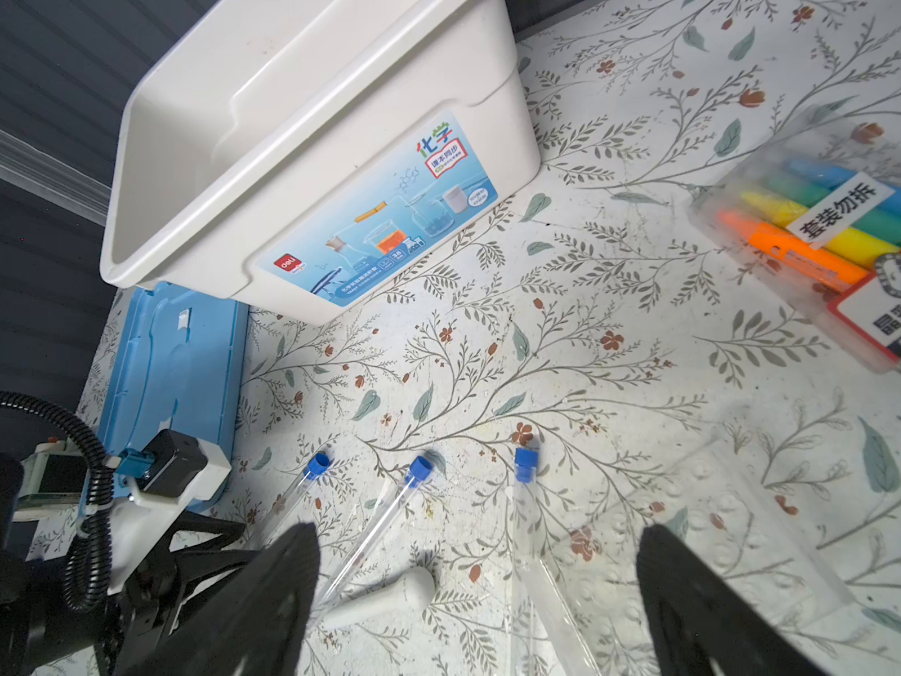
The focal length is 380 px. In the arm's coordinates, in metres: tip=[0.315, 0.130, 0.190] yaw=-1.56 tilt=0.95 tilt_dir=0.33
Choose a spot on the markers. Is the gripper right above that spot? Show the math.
Markers: pixel (835, 234)
Going straight down, the gripper lands at: (588, 520)
Error right in the image ≈ 0.163 m
Error up in the image ≈ 0.141 m
Image right, in the arm's axes = (cos(yaw), sin(yaw)) = (cos(-1.56), sin(-1.56)) = (0.011, -1.000)
Image up, in the arm's axes = (-sin(yaw), cos(yaw)) = (1.000, 0.011)
Move = error right × image right + error up × image up = 0.163 × (0.011, -1.000) + 0.141 × (1.000, 0.011) = (0.143, -0.161) m
Target = tip + move = (0.315, 0.130) + (0.143, -0.161) = (0.458, -0.031) m
Length of the move = √(0.143² + (-0.161)²) = 0.215 m
Lined up (within 0.02 m)? 0.215 ≥ 0.02, so no
